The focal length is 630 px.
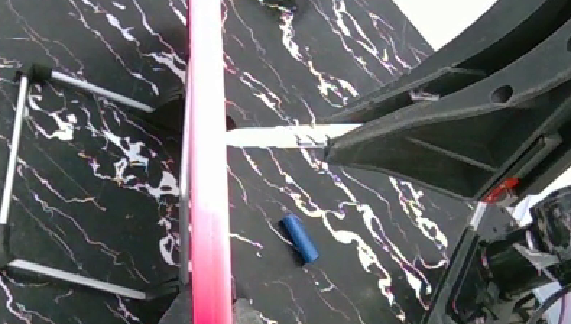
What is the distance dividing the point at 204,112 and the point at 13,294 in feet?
0.943

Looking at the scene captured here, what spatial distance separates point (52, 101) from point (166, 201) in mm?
105

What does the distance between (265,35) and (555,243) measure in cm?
33.8

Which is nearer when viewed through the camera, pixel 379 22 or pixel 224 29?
pixel 224 29

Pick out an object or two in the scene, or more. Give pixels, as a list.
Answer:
- wire stand (13, 154)

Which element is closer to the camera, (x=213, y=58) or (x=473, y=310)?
(x=213, y=58)

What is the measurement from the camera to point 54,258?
0.369 meters

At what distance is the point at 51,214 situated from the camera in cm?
38.2

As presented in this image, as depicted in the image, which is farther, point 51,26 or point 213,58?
point 51,26

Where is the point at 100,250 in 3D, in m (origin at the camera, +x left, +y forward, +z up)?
(0.120, 0.392, -0.057)

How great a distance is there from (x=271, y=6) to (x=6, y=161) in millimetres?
351

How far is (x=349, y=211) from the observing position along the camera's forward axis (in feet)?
1.877

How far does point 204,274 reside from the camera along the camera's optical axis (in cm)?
9.8

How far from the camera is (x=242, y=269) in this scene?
1.503 feet

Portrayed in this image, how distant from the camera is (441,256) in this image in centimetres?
63.1

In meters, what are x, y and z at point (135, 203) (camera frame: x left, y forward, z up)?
(0.105, 0.429, -0.029)

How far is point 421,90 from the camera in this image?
30.1 centimetres

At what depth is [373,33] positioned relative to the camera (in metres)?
0.763
